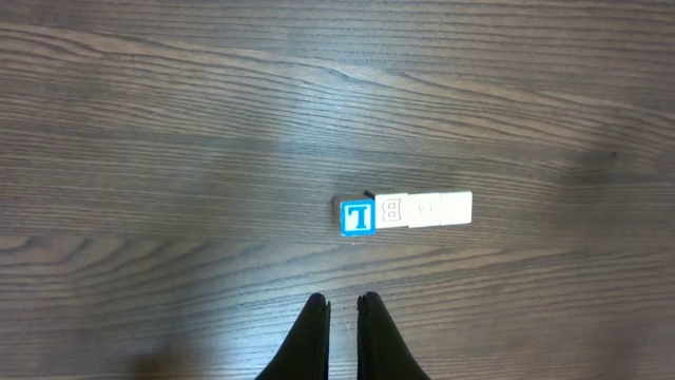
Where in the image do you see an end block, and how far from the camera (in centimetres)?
[359, 215], 28.9 centimetres
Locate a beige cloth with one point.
Not in frame
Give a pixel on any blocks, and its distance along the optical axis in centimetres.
[406, 211], 29.7 centimetres
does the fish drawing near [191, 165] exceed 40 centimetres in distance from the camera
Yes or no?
Not in the image
